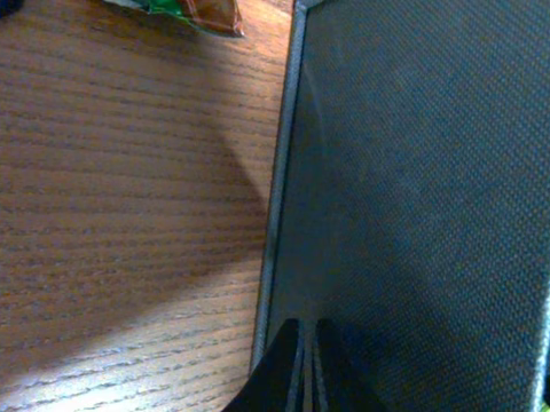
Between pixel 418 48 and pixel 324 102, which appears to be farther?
pixel 324 102

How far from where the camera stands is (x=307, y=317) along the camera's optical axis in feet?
0.334

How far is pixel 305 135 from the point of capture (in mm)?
109

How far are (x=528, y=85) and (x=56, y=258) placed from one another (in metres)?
0.104

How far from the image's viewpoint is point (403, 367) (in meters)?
0.073

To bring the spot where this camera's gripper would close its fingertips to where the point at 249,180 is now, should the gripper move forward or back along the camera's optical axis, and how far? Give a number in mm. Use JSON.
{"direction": "forward", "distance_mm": 22}

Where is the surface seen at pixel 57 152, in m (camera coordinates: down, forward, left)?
(-0.012, 0.089, 0.049)

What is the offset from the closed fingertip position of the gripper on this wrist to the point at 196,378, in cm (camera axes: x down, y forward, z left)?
(1.8, 1.8, 3.1)

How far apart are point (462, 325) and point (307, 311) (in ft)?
0.149

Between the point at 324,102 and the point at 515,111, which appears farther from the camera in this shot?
the point at 324,102

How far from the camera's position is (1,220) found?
0.084 m

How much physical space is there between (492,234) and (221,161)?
0.075m

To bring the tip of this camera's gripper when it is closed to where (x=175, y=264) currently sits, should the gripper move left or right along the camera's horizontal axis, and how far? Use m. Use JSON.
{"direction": "left", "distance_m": 0.035}

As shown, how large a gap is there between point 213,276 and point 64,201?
0.044m

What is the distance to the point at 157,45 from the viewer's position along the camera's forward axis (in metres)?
0.098

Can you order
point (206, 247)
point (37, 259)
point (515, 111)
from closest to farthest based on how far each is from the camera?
point (515, 111)
point (37, 259)
point (206, 247)

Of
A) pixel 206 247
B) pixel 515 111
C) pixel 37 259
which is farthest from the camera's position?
pixel 206 247

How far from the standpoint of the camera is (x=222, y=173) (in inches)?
4.39

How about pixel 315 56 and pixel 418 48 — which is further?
pixel 315 56

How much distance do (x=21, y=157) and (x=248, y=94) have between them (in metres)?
0.060

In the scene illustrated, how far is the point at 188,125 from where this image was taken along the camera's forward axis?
105 millimetres

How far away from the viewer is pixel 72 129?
0.090m

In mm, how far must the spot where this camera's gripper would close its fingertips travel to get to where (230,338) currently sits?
33

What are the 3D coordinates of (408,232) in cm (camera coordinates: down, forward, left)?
(0.6, 7.5, -2.8)

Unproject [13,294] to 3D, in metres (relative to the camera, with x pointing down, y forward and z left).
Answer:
(0.020, 0.087, 0.058)

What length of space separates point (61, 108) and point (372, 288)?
0.267ft

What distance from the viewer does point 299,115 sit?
0.372ft
